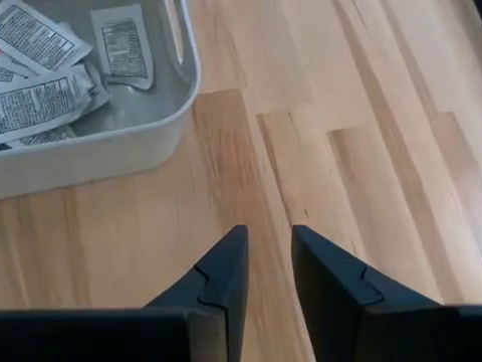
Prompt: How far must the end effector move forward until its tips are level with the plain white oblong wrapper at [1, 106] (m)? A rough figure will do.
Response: roughly 0.09 m

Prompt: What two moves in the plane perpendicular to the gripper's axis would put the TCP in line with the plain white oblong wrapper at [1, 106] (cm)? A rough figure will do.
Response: 15 cm to the left, 3 cm up

